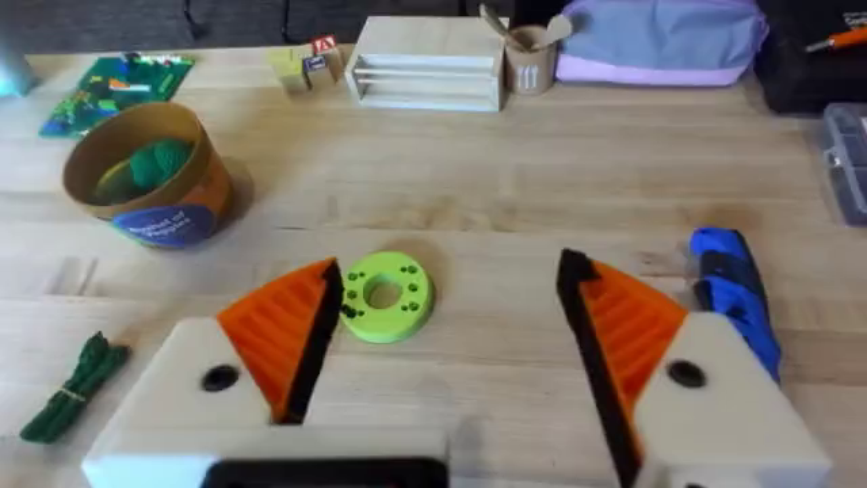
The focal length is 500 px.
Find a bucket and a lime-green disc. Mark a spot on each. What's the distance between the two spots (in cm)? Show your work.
Bucket: pixel (172, 217), depth ≈ 48.6 cm
Lime-green disc: pixel (386, 270), depth ≈ 47.3 cm
Offset across the image ≈ 21.7 cm
Depth offset = 48.6 - 47.3 = 1.3 cm
Straight-line distance = √(offset across the image² + depth offset²) = √(21.7² + 1.3²) = 21.7 cm
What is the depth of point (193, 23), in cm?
229.0
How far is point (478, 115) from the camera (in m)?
0.596
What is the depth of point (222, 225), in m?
0.550
